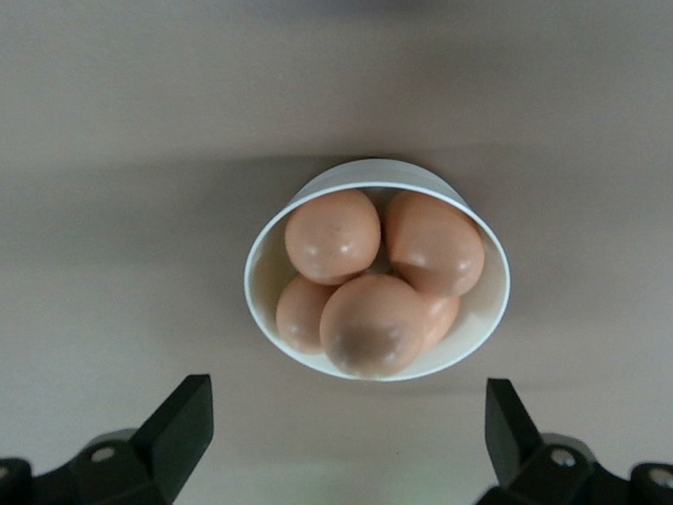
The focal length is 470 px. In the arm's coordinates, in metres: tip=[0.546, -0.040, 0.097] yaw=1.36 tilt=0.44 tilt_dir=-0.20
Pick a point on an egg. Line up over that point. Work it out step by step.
Egg: at (331, 231)
Going straight down, the gripper lands at: (355, 331)
Gap right in the image: about -0.010 m
Gap up in the image: about 0.031 m
Image right, in the arm's axes = (cos(yaw), sin(yaw)) = (cos(1.36), sin(1.36)) = (0.209, 0.978)
Image up, in the arm's axes = (-sin(yaw), cos(yaw)) = (-0.978, 0.209)
Move = gap right * image right + gap up * image up = -0.010 * (0.209, 0.978) + 0.031 * (-0.978, 0.209) = (-0.032, -0.003) m
Goal = tip + move = (0.546, -0.040) + (-0.032, -0.003) = (0.514, -0.043) m
Length of the move = sqrt((-0.032)^2 + (-0.003)^2) = 0.032 m
Lined up before the move (within 0.02 m)? 0.032 >= 0.02, so no
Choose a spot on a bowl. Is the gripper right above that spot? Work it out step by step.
Bowl: at (379, 177)
Going straight down, the gripper lands at: (355, 331)
Gap right in the image: about 0.010 m
Gap up in the image: about 0.048 m
Image right, in the arm's axes = (cos(yaw), sin(yaw)) = (cos(1.36), sin(1.36)) = (0.209, 0.978)
Image up, in the arm's axes = (-sin(yaw), cos(yaw)) = (-0.978, 0.209)
Move = gap right * image right + gap up * image up = 0.010 * (0.209, 0.978) + 0.048 * (-0.978, 0.209) = (-0.045, 0.020) m
Goal = tip + move = (0.546, -0.040) + (-0.045, 0.020) = (0.501, -0.020) m
Length of the move = sqrt((-0.045)^2 + 0.020^2) = 0.049 m
Lined up (within 0.02 m)? 0.049 >= 0.02, so no
